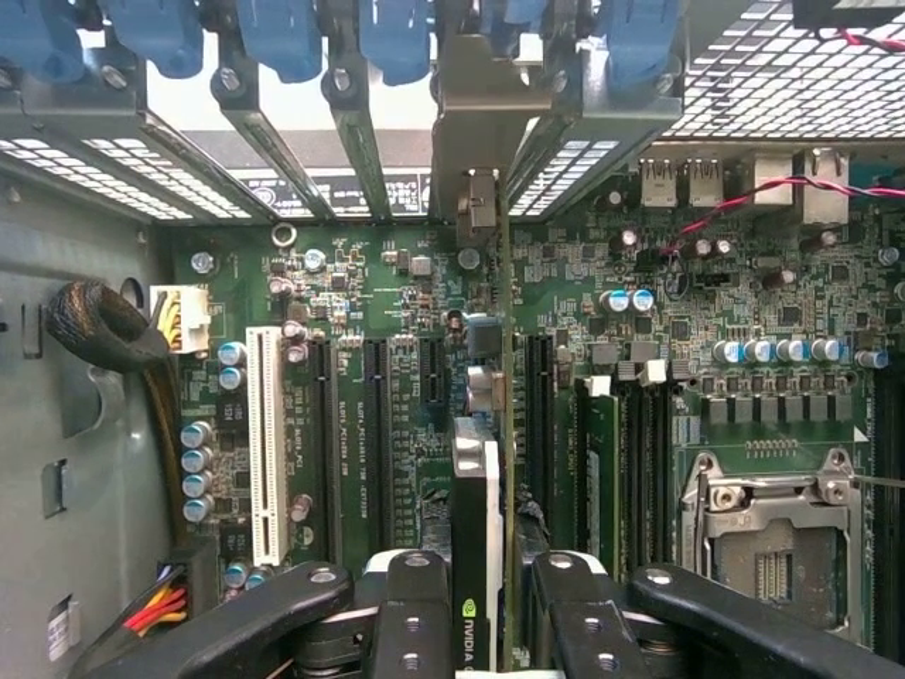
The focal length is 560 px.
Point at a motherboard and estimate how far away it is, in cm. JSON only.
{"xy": [792, 282], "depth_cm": 21.8}
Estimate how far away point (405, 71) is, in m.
0.098
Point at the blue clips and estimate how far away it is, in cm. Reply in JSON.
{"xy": [276, 34], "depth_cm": 8.9}
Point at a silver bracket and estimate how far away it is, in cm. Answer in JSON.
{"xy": [481, 135], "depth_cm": 11.6}
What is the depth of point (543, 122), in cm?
11.1
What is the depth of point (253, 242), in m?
0.209
